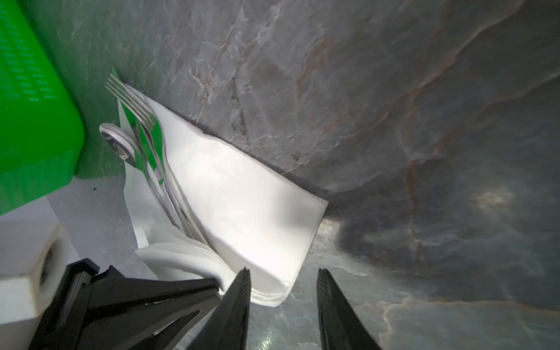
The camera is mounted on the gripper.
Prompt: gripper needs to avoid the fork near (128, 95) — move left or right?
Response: right

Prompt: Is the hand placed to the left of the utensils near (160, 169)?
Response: No.

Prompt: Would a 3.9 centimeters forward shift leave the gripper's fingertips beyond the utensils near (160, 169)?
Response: No.

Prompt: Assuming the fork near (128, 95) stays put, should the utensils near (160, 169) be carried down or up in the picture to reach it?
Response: up

